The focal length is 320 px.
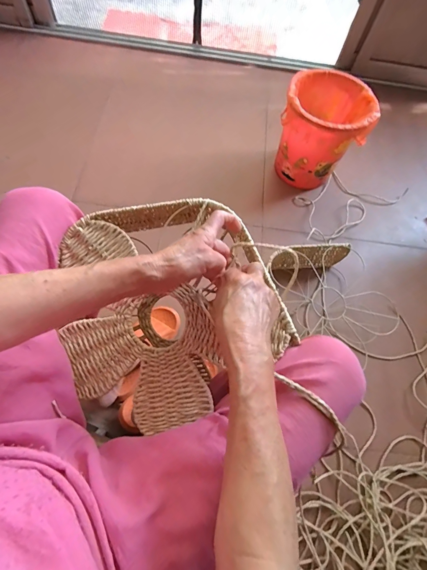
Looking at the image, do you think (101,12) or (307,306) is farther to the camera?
(101,12)

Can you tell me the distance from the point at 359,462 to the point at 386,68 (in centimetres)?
145.6

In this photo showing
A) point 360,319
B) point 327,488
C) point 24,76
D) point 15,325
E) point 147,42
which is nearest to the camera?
point 15,325

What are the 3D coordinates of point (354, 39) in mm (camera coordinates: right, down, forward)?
(545, -946, 1230)

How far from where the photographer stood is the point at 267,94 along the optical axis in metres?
1.250

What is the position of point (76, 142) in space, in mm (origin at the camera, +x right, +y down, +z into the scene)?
(-491, -512, 1145)

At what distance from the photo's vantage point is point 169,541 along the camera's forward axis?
32.7cm

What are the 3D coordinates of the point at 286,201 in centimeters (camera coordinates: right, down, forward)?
(23.7, -27.2, 103.9)

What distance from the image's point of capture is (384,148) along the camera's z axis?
1.123 meters

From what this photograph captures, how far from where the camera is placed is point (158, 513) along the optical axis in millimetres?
333

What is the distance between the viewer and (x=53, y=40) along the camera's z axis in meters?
1.228

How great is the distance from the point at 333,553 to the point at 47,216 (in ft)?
2.669

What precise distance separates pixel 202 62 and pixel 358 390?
1.414 meters

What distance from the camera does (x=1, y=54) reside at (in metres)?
1.169

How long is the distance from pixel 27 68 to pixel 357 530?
1.687 m

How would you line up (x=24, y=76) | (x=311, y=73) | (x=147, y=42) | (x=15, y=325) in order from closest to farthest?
1. (x=15, y=325)
2. (x=311, y=73)
3. (x=24, y=76)
4. (x=147, y=42)

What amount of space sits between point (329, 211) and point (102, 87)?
94.1 cm

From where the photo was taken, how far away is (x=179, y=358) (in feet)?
1.476

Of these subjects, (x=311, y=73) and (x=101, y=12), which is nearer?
(x=311, y=73)

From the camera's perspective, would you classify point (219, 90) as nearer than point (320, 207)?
No

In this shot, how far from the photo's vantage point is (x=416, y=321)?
0.880 meters

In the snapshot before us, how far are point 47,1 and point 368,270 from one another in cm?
156.5

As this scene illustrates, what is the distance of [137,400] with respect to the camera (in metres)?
0.454
